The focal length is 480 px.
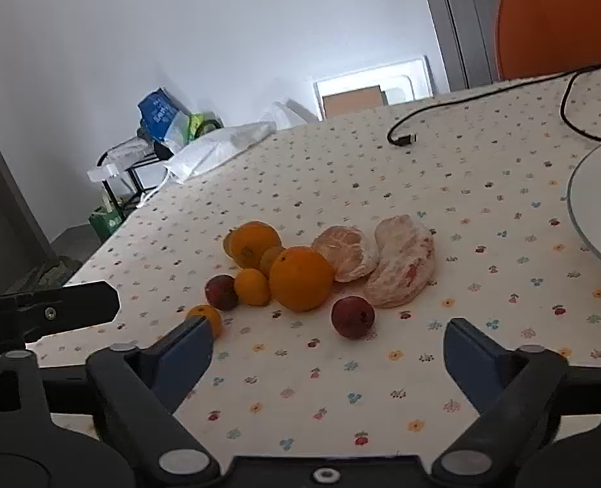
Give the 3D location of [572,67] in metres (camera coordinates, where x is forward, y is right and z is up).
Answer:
(0.657, 0.443, 0.284)

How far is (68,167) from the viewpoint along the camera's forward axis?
2.54 metres

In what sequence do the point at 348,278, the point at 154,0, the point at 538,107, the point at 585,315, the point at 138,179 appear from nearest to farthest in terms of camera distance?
the point at 585,315
the point at 348,278
the point at 538,107
the point at 154,0
the point at 138,179

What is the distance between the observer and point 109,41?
2032 millimetres

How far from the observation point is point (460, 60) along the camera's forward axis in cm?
164.8

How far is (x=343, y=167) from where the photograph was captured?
500 millimetres

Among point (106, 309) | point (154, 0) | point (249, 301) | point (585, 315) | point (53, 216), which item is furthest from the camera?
point (53, 216)

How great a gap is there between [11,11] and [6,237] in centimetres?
129.0

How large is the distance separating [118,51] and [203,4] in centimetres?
52.0

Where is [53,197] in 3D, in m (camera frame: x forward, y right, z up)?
(2.706, -1.542, 0.262)

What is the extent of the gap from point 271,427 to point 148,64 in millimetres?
2145

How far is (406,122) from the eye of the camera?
0.56m

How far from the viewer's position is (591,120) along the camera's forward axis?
39.9 centimetres

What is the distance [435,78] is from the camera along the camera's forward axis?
1.73 m

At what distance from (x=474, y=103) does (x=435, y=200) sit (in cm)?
23.4

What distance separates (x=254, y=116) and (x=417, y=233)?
1848mm

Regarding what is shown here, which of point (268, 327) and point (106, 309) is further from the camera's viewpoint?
point (268, 327)

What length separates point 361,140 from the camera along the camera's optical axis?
0.55 metres

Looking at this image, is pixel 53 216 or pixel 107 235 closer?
pixel 107 235

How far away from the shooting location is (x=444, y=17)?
5.166 ft

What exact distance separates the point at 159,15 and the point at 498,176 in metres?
1.96

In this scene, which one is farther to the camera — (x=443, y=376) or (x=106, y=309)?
(x=443, y=376)

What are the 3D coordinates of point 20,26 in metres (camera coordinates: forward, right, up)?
(2.093, -1.545, 1.142)
